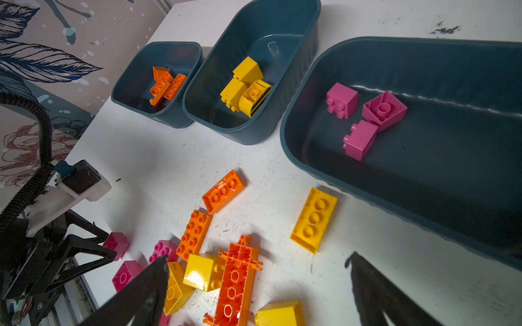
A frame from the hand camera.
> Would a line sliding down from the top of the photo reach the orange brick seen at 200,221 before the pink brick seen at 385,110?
No
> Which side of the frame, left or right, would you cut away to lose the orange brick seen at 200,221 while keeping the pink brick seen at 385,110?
Left
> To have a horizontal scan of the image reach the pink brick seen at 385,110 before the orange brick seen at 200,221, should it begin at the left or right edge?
Right
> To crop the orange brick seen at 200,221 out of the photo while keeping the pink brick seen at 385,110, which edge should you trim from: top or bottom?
Bottom
